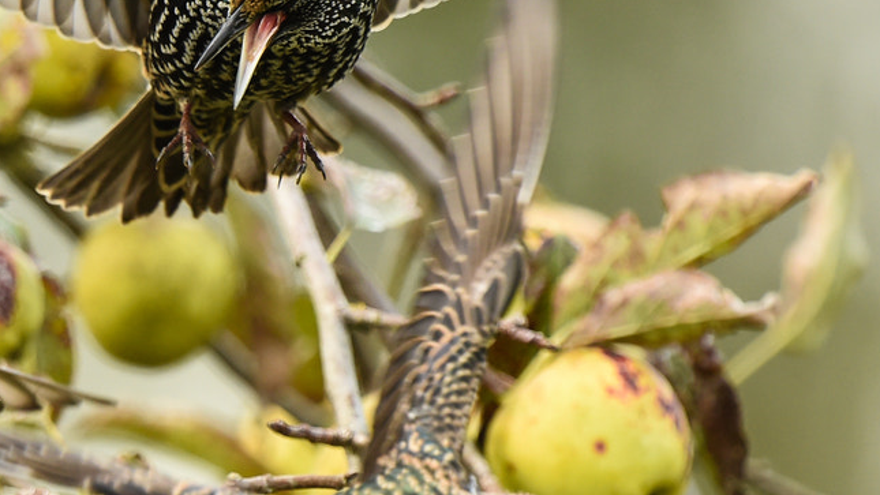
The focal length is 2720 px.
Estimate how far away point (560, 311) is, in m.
0.94
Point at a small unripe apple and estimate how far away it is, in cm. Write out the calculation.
Location: (594, 439)
Endpoints: (501, 404), (689, 477)
Apparent size = √((689 − 501)² + (477 − 404)²) = 202 px
Actual size ≈ 6.6 cm
Distance = focal length × actual size ÷ apparent size = 2720 × 6.6 ÷ 202 = 88.9 cm
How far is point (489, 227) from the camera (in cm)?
88.2
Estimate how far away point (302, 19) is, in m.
0.90
